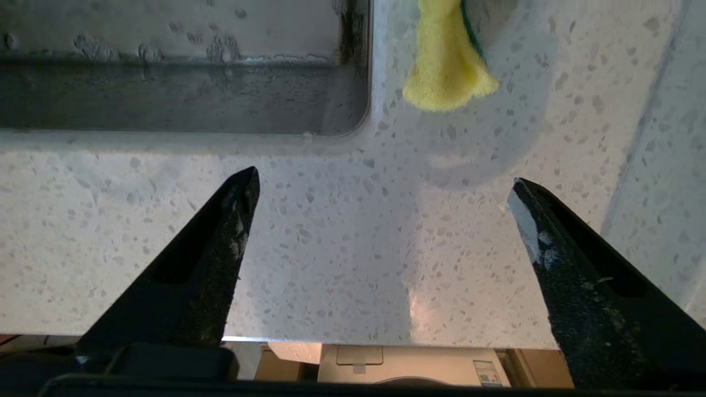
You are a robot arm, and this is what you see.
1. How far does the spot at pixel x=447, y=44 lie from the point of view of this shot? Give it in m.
Maybe 0.113 m.
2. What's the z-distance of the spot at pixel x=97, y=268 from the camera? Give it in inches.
Estimated at 6.3 in.
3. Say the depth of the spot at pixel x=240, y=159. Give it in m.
It's about 0.139 m away.
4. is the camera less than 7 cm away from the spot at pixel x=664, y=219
No.
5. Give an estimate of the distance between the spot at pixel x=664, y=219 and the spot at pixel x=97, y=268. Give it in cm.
Close to 22.8 cm.
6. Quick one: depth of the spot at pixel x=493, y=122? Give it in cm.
Roughly 13.0 cm from the viewpoint.
